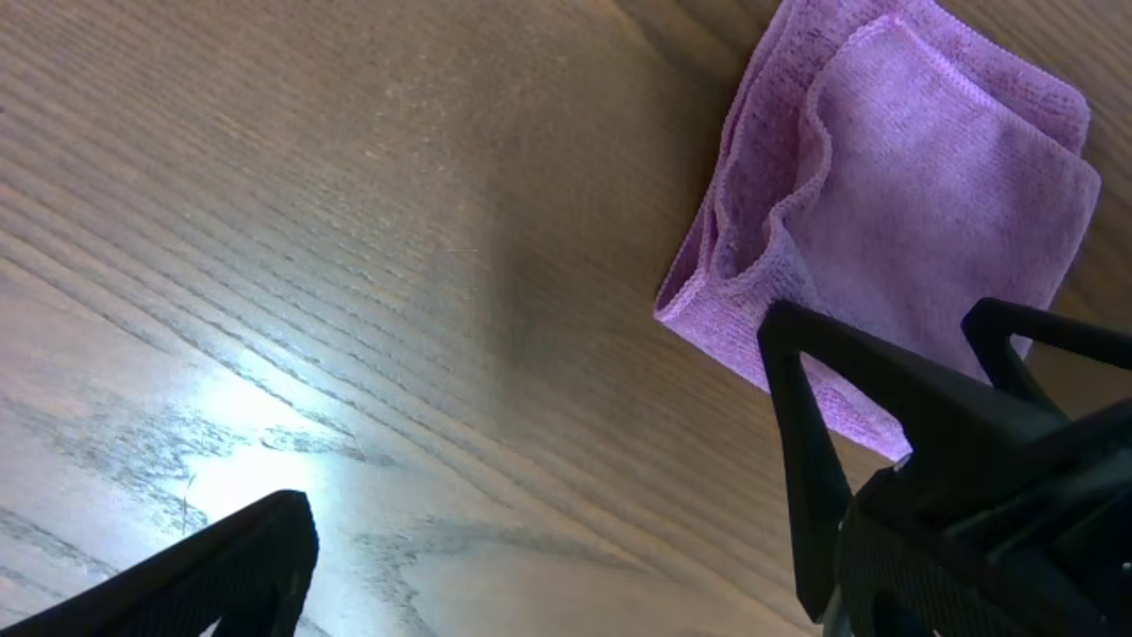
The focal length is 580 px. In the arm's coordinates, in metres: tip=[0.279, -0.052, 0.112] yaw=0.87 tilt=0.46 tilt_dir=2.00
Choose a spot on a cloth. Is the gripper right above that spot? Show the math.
Cloth: pixel (906, 186)
Going straight down, the gripper lands at: (499, 394)
Offset right in the image ≈ 0.152 m
Offset up in the image ≈ 0.080 m
Image right, in the arm's axes = (cos(yaw), sin(yaw)) = (cos(0.87), sin(0.87)) = (0.645, 0.764)
Image up, in the arm's axes = (-sin(yaw), cos(yaw)) = (-0.764, 0.645)
Move = offset right × image right + offset up × image up = 0.152 × (0.645, 0.764) + 0.080 × (-0.764, 0.645) = (0.037, 0.168) m
Target = tip + move = (0.279, -0.052) + (0.037, 0.168) = (0.316, 0.116) m
Length of the move = √(0.037² + 0.168²) = 0.172 m
Lined up (within 0.02 m)? 0.172 ≥ 0.02, so no
